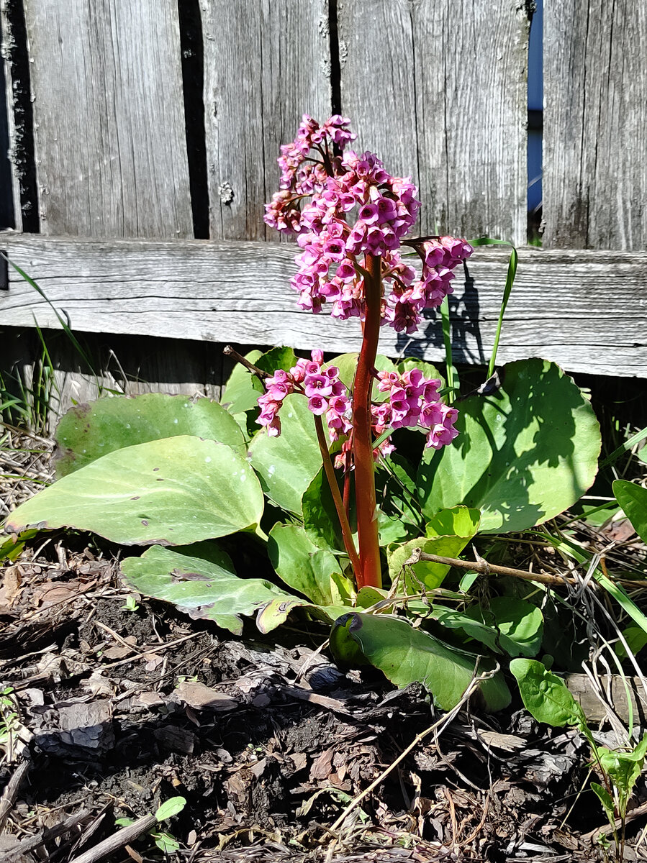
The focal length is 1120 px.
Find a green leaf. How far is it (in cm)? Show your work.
Pixel: (152, 495)
Opposite edges: (12, 513), (259, 485)
Span in pixels = sqrt((259 - 12)^2 + (513 - 485)^2) = 249 px
Actual span ≈ 19.2 cm
Depth = focal length * actual span / span in pixels = 1120 * 19.2 / 249 = 86.4 cm
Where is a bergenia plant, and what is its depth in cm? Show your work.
Pixel: (368, 290)
Opposite edges: (344, 118), (378, 584)
Span in pixels = sqrt((378 - 344)^2 + (584 - 118)^2) = 467 px
Actual span ≈ 31.3 cm
Depth = focal length * actual span / span in pixels = 1120 * 31.3 / 467 = 75.1 cm
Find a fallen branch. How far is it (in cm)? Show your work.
Pixel: (501, 570)
Opposite edges: (409, 558), (642, 586)
Span in pixels = sqrt((642 - 409)^2 + (586 - 558)^2) = 235 px
Actual span ≈ 15.8 cm
Depth = focal length * actual span / span in pixels = 1120 * 15.8 / 235 = 75.3 cm
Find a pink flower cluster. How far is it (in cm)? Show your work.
Pixel: (355, 229)
Opposite edges: (291, 144), (421, 316)
Span in pixels = sqrt((421 - 291)^2 + (316 - 144)^2) = 216 px
Actual span ≈ 14.4 cm
Depth = focal length * actual span / span in pixels = 1120 * 14.4 / 216 = 74.7 cm
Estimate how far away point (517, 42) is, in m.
0.87
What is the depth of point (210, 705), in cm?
71.9
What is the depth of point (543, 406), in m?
0.84
